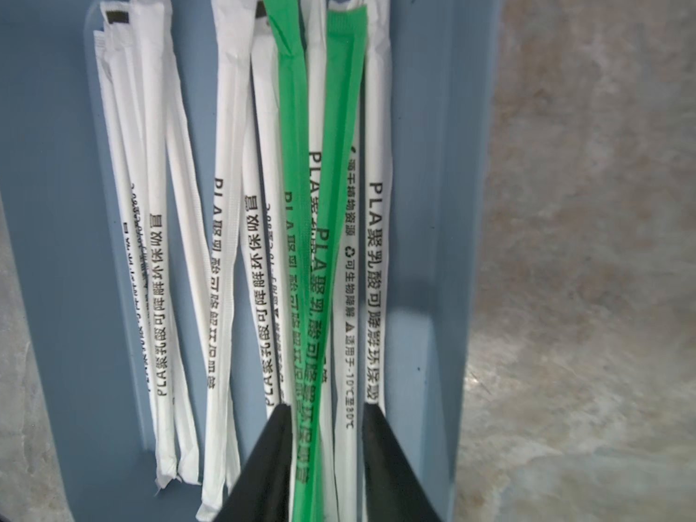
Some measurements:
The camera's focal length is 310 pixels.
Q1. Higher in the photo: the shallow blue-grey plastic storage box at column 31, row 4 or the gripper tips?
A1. the shallow blue-grey plastic storage box at column 31, row 4

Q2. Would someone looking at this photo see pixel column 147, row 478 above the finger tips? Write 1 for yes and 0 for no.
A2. 0

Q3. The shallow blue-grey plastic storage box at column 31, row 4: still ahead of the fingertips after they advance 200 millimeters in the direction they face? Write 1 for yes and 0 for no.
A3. 0

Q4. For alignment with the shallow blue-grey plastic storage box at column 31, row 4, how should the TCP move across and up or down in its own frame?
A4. 0.130 meters left, 0.113 meters up

